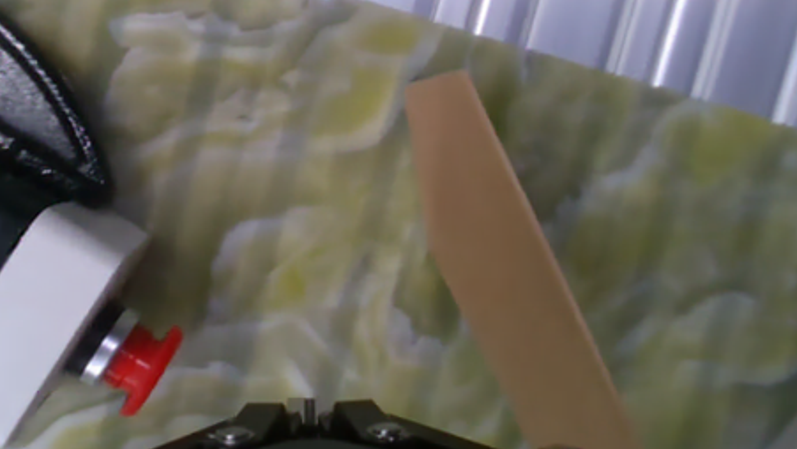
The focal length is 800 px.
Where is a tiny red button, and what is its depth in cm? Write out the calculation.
Position in the image: (140, 359)
Edges: (117, 351), (159, 376)
Size in pixels = sqrt((159 - 117)^2 + (376 - 351)^2) = 49 px
Actual size: about 1.7 cm
Distance from the camera = focal length * actual size / size in pixels = 800 * 1.7 / 49 = 27.8 cm
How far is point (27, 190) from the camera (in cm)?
26.2
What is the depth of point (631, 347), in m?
0.342
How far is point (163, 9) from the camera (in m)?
0.313
